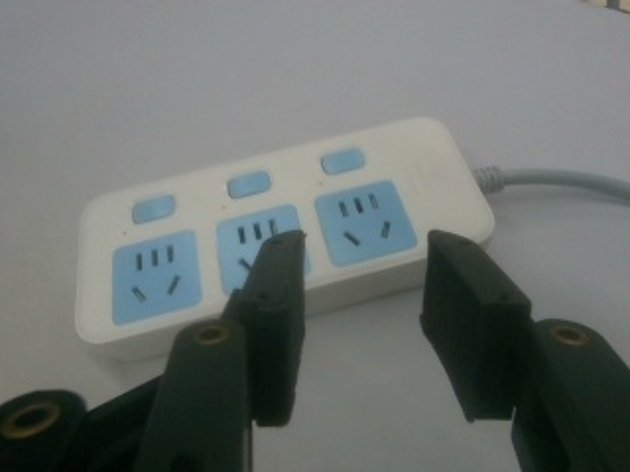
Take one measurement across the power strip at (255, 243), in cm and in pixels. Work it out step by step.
True size ≈ 16.6 cm
Edges: (77, 288), (477, 187)
Size in pixels = √((477 - 77)² + (288 - 187)²) = 413 px
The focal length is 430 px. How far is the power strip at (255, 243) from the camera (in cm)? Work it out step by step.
Distance = focal length · true size / size in pixels = 430 · 16.6 / 413 = 17.3 cm
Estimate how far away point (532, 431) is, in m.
0.065
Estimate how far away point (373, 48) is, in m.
0.271
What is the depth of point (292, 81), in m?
0.261
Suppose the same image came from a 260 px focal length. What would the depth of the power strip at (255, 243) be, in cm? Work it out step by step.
Distance = focal length · true size / size in pixels = 260 · 16.6 / 413 = 10.5 cm
